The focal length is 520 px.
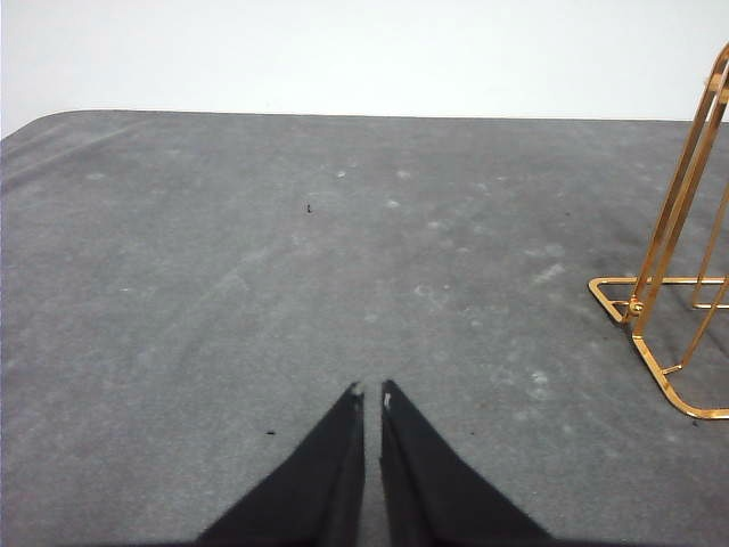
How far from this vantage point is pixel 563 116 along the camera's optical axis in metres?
0.732

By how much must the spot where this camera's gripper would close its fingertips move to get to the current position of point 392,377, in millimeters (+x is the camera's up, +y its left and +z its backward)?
(-29, -10, -170)

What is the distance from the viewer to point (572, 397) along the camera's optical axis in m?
0.286

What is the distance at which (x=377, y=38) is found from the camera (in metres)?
0.663

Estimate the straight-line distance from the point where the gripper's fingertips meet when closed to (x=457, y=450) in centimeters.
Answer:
14.7

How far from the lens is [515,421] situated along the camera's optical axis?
270mm

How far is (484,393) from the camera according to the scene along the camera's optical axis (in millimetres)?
285

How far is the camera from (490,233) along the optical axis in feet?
1.440

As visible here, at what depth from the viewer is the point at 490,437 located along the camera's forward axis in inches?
10.28

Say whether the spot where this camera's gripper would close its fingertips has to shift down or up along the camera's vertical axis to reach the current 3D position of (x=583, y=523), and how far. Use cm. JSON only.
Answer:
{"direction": "down", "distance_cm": 7.8}

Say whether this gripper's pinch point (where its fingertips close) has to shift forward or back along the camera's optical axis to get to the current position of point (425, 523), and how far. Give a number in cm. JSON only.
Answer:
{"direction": "back", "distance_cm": 5.2}

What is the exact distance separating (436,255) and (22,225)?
33.7 cm

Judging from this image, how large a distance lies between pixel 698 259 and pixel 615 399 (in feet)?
0.650

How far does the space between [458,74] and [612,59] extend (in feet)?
0.675

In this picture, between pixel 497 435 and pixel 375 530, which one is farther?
pixel 497 435

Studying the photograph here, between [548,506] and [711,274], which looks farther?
[711,274]

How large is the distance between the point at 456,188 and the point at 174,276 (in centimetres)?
28.1

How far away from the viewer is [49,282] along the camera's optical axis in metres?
0.358

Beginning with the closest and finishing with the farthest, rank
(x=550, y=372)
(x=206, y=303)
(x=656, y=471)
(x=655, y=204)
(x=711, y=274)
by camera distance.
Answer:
(x=656, y=471)
(x=550, y=372)
(x=206, y=303)
(x=711, y=274)
(x=655, y=204)

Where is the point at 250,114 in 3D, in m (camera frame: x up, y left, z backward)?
(0.213, 0.164, -0.694)

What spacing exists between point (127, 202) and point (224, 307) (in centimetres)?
19.3

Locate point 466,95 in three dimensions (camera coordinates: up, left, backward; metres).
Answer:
(0.244, -0.128, -0.708)

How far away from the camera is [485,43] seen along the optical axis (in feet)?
2.211

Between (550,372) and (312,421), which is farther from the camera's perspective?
(550,372)

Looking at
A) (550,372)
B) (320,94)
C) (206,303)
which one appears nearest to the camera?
(550,372)

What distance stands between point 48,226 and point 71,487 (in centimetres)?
26.8

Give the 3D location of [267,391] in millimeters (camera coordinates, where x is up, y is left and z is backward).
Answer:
(-64, 57, -281)
